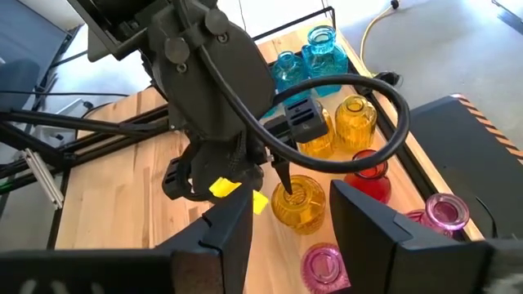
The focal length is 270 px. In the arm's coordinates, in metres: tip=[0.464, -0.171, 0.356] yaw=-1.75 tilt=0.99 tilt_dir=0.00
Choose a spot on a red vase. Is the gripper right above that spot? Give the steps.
Red vase: pixel (369, 180)
Where the gripper would land: (329, 273)
Error right in the image ≈ 0.062 m
Error up in the image ≈ 0.104 m
Image right, in the arm's axes = (cos(yaw), sin(yaw)) = (cos(-1.75), sin(-1.75)) = (-0.178, -0.984)
Image up, in the arm's axes = (-sin(yaw), cos(yaw)) = (0.984, -0.178)
Move = error right × image right + error up × image up = 0.062 × (-0.178, -0.984) + 0.104 × (0.984, -0.178) = (0.091, -0.080) m
Target = tip + move = (0.464, -0.171) + (0.091, -0.080) = (0.555, -0.251) m
Distance to move = √(0.091² + (-0.080)²) = 0.121 m
Lined up (within 0.02 m)? 0.121 ≥ 0.02, so no
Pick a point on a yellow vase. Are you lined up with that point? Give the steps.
Yellow vase: pixel (298, 208)
Where the gripper would land: (329, 273)
Error right in the image ≈ -0.028 m
Error up in the image ≈ 0.078 m
Image right, in the arm's axes = (cos(yaw), sin(yaw)) = (cos(-1.75), sin(-1.75)) = (-0.178, -0.984)
Image up, in the arm's axes = (-sin(yaw), cos(yaw)) = (0.984, -0.178)
Move = error right × image right + error up × image up = -0.028 × (-0.178, -0.984) + 0.078 × (0.984, -0.178) = (0.082, 0.014) m
Target = tip + move = (0.464, -0.171) + (0.082, 0.014) = (0.546, -0.157) m
Distance to move = √(0.082² + 0.014²) = 0.083 m
Lined up (within 0.02 m)? 0.083 ≥ 0.02, so no
